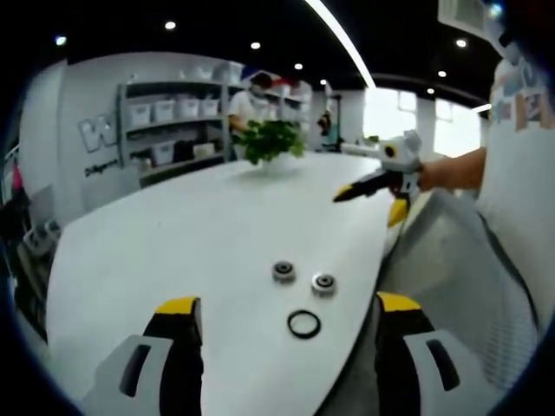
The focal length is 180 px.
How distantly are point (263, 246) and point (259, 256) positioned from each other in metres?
0.035

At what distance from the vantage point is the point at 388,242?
40.4 cm

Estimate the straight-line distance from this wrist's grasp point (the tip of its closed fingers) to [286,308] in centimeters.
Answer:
16.8

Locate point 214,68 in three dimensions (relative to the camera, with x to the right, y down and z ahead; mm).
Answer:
(-1054, -2205, 2035)

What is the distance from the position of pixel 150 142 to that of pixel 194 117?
0.769 m

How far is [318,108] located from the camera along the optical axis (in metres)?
4.551

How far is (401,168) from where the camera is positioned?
278 millimetres

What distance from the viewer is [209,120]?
2.088 m

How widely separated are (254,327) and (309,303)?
3.65 inches

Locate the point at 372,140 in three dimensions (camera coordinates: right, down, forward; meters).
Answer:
(2.194, -1.784, 3.936)

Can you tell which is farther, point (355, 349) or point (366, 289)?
point (366, 289)

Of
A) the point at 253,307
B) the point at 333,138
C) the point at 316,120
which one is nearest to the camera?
the point at 253,307

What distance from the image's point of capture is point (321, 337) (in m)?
0.208

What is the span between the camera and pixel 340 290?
285 mm

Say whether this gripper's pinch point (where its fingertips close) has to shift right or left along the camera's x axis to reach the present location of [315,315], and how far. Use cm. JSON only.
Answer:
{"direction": "right", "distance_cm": 4.3}

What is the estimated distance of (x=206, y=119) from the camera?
2.021 meters

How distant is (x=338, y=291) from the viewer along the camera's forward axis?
284mm

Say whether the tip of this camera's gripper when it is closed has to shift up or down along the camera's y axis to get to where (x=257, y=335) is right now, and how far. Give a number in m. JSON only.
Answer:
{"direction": "down", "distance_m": 0.111}

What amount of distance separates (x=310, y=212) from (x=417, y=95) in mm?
5507

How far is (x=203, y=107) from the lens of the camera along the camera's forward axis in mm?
1944

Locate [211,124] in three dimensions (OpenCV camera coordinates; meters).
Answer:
(-1.171, -1.434, 2.576)

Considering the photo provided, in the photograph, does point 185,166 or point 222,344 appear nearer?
point 222,344

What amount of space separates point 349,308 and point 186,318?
253mm

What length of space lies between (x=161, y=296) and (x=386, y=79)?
19.536 feet

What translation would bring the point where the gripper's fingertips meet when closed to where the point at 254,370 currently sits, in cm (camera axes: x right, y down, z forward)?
(-3.9, 13.6, 4.8)

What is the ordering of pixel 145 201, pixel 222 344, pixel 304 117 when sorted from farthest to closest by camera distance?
pixel 304 117
pixel 145 201
pixel 222 344
